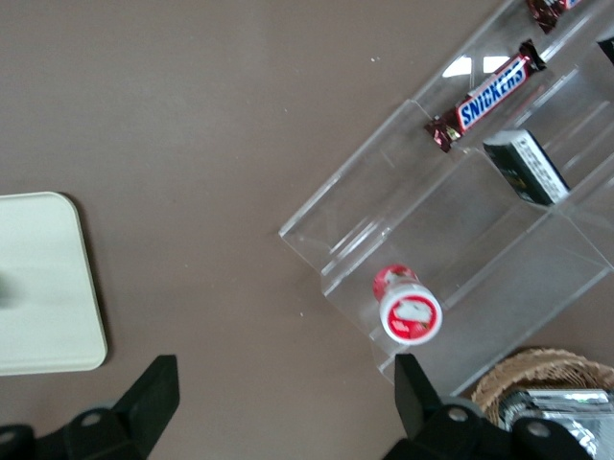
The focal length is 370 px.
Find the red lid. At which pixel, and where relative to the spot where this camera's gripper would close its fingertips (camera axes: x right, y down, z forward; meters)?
(411, 313), offset (0.101, 0.023, 0.183)

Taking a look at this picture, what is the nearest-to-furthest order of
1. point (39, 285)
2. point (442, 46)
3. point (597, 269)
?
point (597, 269) < point (442, 46) < point (39, 285)

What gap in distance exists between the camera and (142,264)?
517 mm

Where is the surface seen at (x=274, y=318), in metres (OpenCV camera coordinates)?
(-0.052, 0.126, 0.526)

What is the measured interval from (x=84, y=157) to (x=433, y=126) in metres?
0.449

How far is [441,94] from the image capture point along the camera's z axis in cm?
45.6

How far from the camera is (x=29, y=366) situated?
554 millimetres

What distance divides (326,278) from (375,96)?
246mm

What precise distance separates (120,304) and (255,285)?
201mm

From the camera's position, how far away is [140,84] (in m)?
0.467

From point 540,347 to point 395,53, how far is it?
0.448m

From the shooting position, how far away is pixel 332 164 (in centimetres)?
47.9

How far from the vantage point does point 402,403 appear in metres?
0.126

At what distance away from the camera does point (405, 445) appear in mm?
78

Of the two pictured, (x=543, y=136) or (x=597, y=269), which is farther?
(x=543, y=136)

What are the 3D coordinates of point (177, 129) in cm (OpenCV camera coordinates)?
(-17.4, -13.1, 47.7)

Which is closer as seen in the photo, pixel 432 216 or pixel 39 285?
pixel 432 216

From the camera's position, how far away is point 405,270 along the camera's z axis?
1.320 feet
